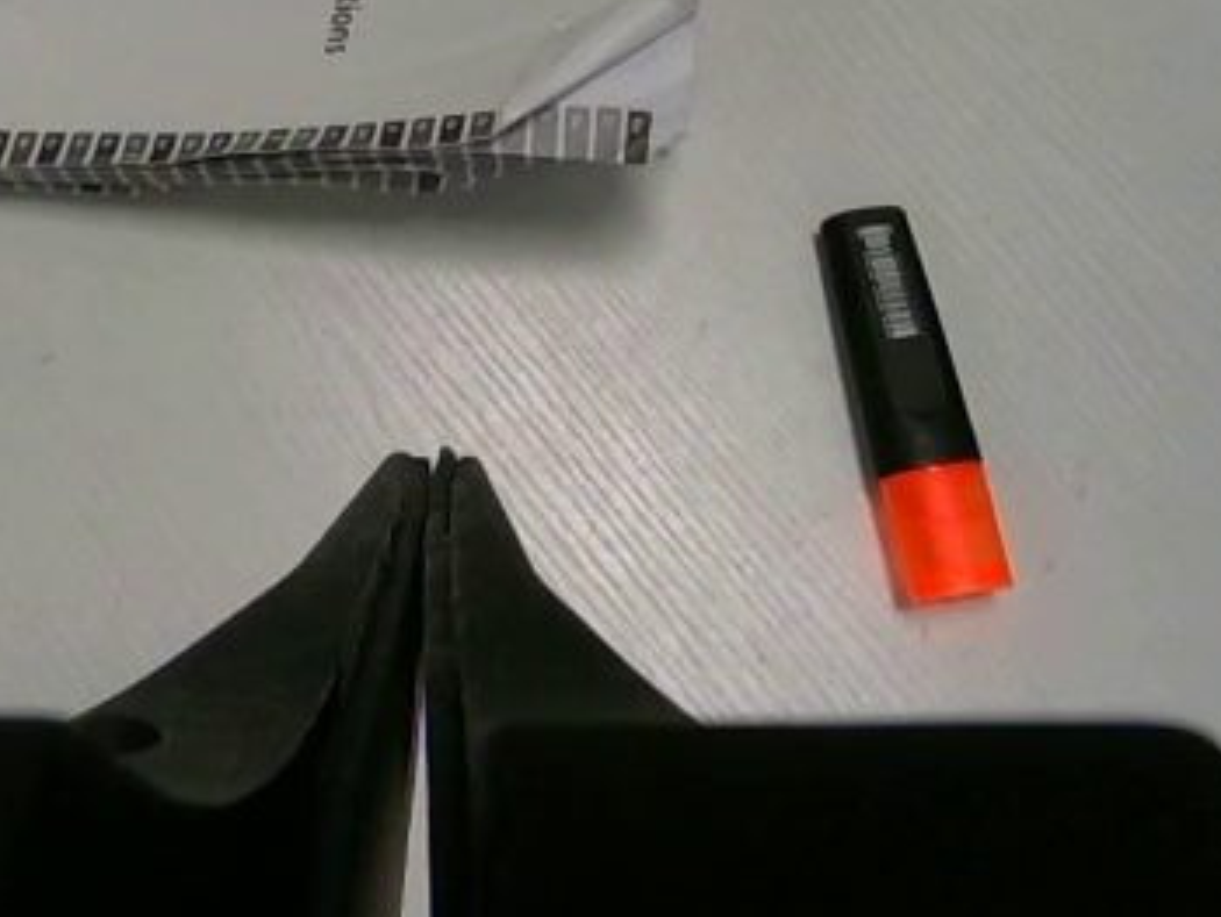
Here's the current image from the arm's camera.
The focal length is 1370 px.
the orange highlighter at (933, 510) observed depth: 34.0 centimetres.
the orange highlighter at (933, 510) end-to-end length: 10.4 centimetres.
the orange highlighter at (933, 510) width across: 2.7 centimetres.
